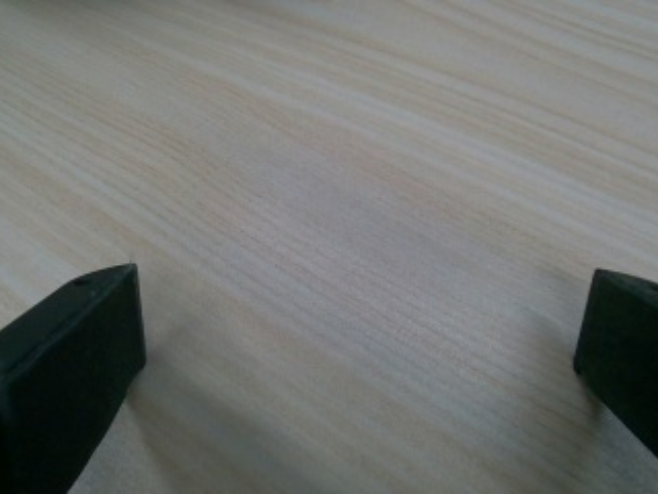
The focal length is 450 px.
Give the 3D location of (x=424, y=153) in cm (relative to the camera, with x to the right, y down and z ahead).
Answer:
(2.6, -2.6, 12.5)

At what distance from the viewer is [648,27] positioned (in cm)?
15.1

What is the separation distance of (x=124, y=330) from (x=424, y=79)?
0.365 ft

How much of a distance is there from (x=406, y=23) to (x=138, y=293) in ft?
0.407

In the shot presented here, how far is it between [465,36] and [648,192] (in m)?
0.073

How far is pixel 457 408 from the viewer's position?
0.094 m

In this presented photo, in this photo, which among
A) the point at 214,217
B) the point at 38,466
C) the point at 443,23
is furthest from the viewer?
the point at 443,23

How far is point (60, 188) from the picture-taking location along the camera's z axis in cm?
11.6

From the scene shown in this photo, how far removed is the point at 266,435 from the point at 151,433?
0.024 metres

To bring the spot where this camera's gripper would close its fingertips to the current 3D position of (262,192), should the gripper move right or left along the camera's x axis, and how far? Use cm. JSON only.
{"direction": "left", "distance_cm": 2.3}

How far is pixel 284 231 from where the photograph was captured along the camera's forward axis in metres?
0.112

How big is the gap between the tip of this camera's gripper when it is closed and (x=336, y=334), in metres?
0.018

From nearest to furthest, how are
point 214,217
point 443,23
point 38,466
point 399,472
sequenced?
point 38,466, point 399,472, point 214,217, point 443,23

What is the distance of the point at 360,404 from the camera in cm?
9.4

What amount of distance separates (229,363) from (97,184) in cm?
6.1

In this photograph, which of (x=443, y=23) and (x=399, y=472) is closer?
(x=399, y=472)

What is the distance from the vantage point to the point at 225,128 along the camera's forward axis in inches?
4.98

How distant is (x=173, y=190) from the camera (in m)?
0.116

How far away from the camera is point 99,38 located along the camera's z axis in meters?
0.143

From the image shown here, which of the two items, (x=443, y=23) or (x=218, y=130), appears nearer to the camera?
(x=218, y=130)

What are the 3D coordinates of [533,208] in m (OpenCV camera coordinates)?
(0.053, -0.010, 0.117)

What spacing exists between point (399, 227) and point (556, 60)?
3.21 inches

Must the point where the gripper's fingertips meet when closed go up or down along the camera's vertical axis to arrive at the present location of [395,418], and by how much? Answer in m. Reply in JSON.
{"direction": "down", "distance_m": 0.029}

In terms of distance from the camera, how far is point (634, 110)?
0.134 metres

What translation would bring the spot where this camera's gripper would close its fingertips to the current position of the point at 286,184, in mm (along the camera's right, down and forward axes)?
(-16, -23, 6)

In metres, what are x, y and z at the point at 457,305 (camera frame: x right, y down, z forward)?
(0.030, 0.014, 0.105)

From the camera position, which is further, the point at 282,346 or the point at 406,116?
the point at 406,116
